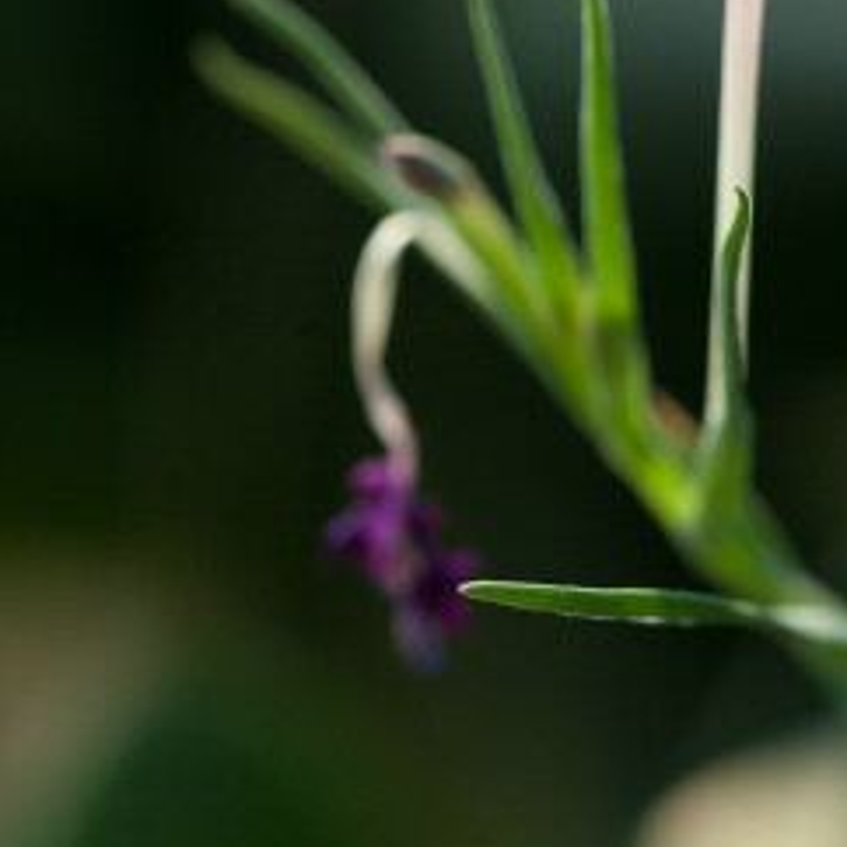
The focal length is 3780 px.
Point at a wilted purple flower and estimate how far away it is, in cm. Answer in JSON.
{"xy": [393, 474], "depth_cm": 21.2}
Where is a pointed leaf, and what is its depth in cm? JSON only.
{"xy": [834, 649], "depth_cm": 20.7}
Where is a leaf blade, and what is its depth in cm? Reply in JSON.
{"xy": [603, 159], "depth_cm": 20.1}
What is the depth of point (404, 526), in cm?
21.1
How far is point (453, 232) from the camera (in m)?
0.214
